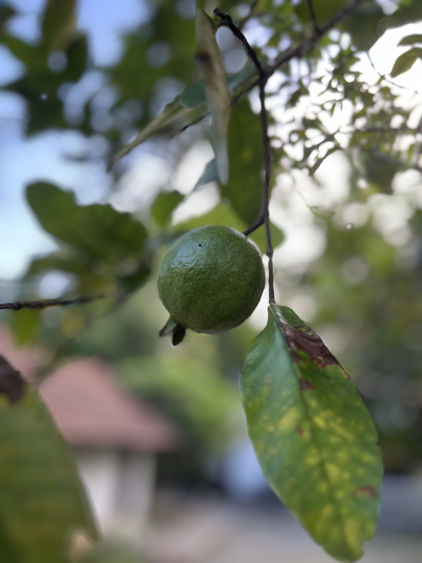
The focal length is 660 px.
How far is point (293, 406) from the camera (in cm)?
20.1
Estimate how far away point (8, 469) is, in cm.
19.4
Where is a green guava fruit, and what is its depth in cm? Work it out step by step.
Pixel: (210, 281)
Endpoints: (167, 333), (244, 236)
Apparent size = √((244 - 167)² + (333 - 236)²) = 124 px
True size ≈ 4.8 cm
Depth = focal length · true size / apparent size = 660 · 4.8 / 124 = 25.5 cm
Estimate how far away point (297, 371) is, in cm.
20.6
